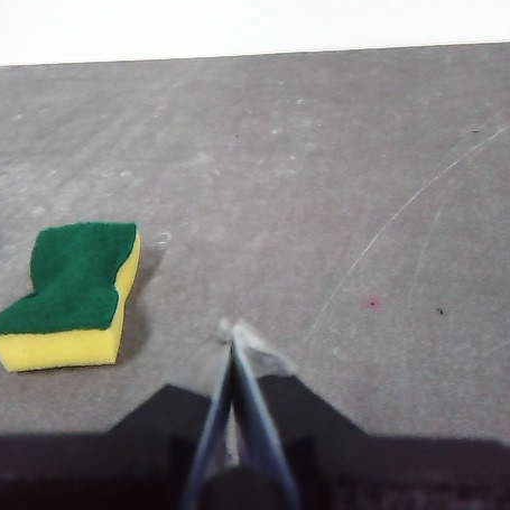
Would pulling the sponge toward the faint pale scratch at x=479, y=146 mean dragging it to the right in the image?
yes
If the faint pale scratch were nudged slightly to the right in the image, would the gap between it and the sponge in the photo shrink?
no
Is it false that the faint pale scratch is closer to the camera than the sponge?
yes
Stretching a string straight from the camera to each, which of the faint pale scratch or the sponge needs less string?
the sponge
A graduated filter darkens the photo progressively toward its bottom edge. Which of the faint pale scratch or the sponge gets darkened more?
the sponge
